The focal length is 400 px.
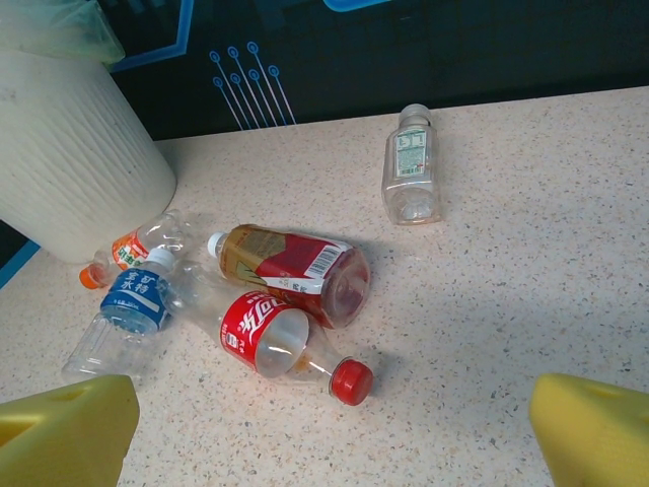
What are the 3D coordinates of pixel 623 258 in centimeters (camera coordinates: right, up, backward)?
(23.8, -0.9, -31.4)

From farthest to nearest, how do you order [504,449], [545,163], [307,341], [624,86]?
[624,86] → [545,163] → [307,341] → [504,449]

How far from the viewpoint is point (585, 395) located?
76mm

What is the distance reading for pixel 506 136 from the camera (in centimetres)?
45.6

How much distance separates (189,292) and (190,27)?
42.9cm

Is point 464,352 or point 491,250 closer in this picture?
point 464,352

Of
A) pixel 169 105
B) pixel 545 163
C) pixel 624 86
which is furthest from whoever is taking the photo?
pixel 169 105

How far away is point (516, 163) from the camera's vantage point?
42.1cm

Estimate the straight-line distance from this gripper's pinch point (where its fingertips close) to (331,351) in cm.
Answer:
21.0

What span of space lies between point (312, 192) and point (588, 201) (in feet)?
0.975

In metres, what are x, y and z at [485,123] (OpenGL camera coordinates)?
(0.195, 0.152, -0.484)

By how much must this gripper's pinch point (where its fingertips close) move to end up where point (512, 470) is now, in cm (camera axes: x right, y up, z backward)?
(11.6, -10.6, -15.4)

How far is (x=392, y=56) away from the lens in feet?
1.712

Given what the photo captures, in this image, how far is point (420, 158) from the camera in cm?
38.7

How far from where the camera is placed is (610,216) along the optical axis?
34.2 centimetres

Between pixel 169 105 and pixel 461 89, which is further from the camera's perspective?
pixel 169 105

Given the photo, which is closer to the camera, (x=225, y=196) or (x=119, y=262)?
(x=119, y=262)

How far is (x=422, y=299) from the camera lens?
1.151ft

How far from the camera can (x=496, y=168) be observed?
0.427 m

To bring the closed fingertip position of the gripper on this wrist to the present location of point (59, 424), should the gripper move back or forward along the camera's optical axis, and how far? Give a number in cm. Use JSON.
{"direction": "back", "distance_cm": 2.4}

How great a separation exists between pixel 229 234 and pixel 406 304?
18.5 cm

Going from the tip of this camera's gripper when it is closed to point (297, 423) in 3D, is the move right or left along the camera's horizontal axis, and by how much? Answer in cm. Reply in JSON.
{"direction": "left", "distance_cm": 2.4}

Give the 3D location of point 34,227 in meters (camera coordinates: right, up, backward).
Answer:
(-0.380, 0.026, -0.513)

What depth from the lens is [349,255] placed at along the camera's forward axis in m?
0.332

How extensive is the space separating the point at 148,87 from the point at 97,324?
49.6 centimetres

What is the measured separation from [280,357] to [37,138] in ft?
1.252

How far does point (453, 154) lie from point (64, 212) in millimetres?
489
